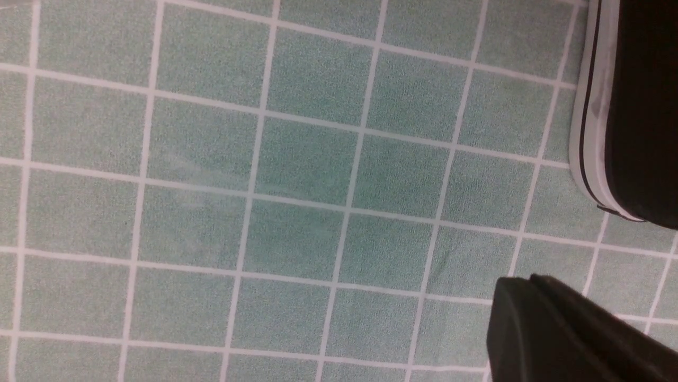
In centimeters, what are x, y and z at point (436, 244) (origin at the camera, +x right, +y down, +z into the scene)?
(5.0, 2.5, 25.3)

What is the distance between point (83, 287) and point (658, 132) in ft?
0.895

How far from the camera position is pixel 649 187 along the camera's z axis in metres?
0.215

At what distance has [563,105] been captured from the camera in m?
0.250

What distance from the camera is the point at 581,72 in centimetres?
24.7

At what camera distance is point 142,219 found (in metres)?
0.227

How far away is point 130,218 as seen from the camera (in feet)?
0.742

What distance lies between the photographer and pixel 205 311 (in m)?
0.241

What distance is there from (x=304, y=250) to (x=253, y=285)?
1.22 inches

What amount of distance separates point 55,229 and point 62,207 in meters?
0.011

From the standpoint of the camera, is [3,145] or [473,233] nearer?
[3,145]

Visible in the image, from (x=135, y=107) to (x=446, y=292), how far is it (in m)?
0.181

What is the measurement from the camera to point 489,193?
252mm

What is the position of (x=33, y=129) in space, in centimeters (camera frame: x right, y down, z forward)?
(-13.6, -3.0, 21.2)

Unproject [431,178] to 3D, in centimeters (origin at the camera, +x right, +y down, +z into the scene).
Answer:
(4.6, -0.9, 24.6)

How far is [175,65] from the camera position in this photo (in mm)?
216

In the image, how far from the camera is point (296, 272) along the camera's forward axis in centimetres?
24.4

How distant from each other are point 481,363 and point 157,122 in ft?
0.703

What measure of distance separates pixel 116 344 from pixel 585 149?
0.253 meters
